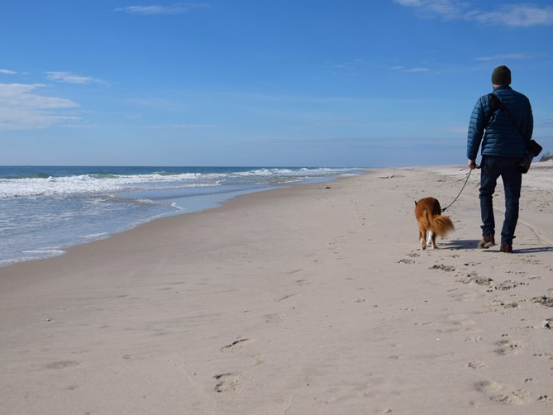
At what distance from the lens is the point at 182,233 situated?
9.84 m

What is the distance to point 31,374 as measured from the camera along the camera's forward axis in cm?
337

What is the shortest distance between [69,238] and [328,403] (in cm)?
784

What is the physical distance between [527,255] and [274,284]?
9.64 feet

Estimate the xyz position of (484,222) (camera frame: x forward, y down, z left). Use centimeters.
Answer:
(671, 20, -267)

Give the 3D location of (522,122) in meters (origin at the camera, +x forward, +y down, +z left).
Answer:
(6.26, -1.03, -3.00)

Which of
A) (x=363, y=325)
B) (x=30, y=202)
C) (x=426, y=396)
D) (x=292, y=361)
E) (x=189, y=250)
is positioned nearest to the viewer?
(x=426, y=396)

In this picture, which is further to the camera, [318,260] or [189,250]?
[189,250]

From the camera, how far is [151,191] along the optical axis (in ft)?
79.7

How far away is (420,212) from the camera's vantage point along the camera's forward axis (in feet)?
23.2

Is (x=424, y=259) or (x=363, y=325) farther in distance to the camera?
(x=424, y=259)

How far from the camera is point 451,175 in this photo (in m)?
29.8

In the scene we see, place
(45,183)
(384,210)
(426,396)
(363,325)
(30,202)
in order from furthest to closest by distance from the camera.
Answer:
(45,183) > (30,202) > (384,210) > (363,325) > (426,396)

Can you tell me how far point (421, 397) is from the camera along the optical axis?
265cm

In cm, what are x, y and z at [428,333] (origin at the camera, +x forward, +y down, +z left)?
(356, 83, -101)

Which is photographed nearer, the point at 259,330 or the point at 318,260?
the point at 259,330

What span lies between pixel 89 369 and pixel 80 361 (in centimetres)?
19

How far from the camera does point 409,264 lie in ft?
19.4

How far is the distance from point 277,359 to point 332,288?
71.3 inches

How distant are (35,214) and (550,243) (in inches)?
460

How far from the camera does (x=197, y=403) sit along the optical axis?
2.80 m

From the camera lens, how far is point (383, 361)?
3.14 metres

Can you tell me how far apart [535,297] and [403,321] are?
118 centimetres
